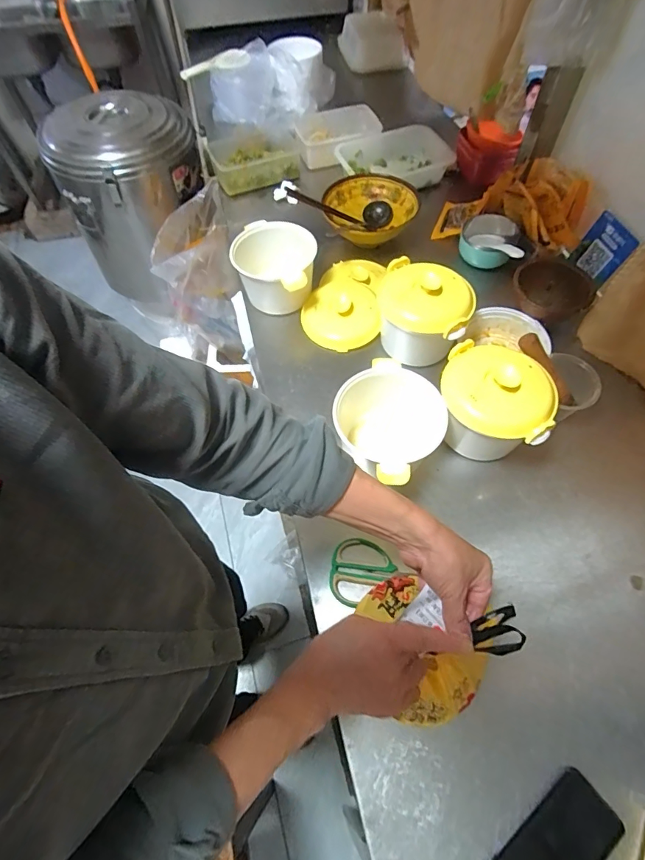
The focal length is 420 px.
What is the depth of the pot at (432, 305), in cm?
79.9
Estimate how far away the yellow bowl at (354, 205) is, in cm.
99.6
